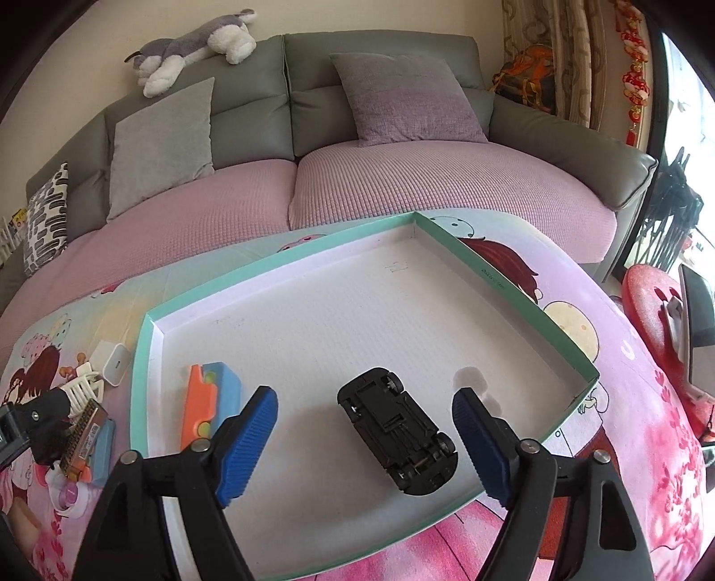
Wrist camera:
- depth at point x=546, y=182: 46 centimetres
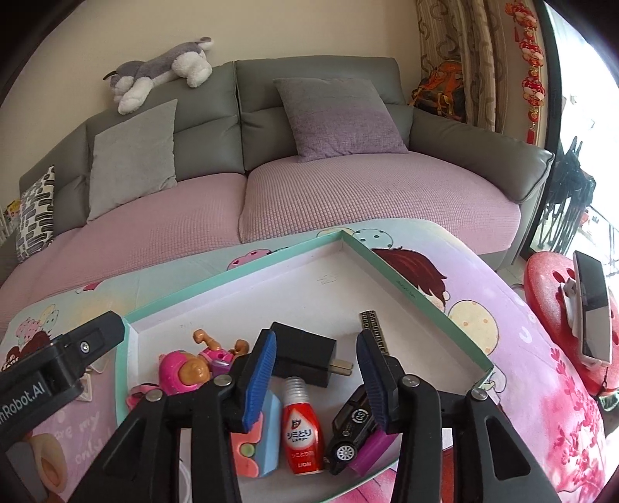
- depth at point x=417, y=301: 21 centimetres
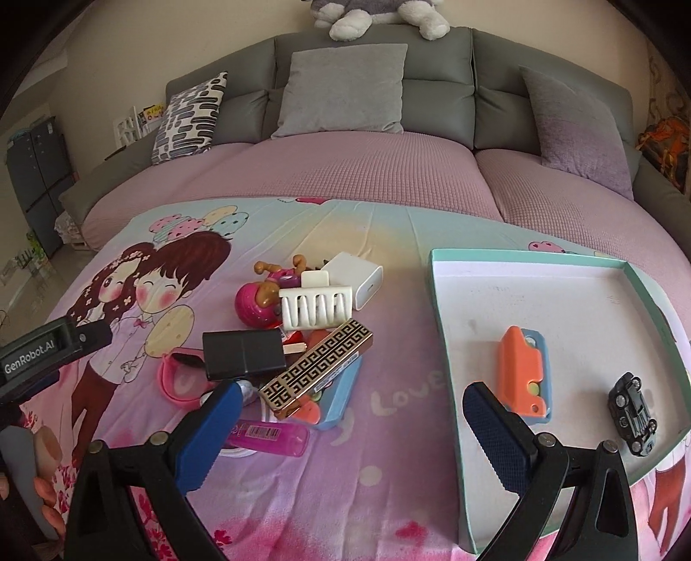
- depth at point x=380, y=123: 62 centimetres
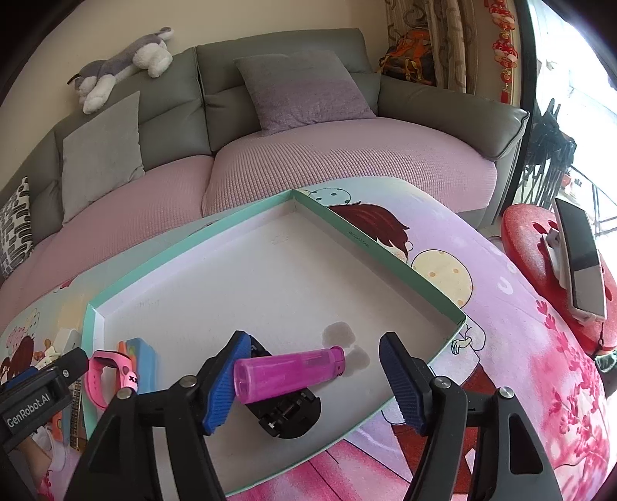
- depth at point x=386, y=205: 27 centimetres
